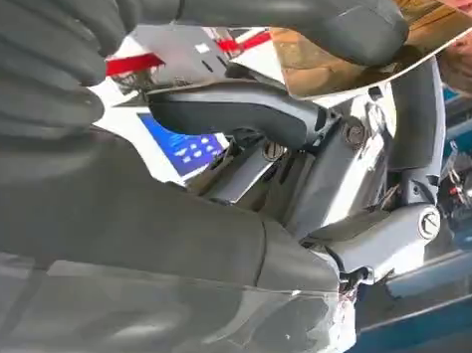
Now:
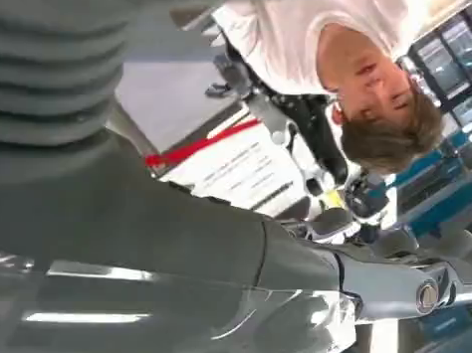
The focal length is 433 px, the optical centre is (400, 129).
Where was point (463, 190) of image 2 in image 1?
out of view
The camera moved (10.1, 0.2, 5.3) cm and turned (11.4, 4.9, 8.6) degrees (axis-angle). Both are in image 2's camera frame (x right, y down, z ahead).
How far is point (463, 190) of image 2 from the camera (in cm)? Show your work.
Same point in image 1: out of view, so can't triangulate
Depth: about 409.3 cm
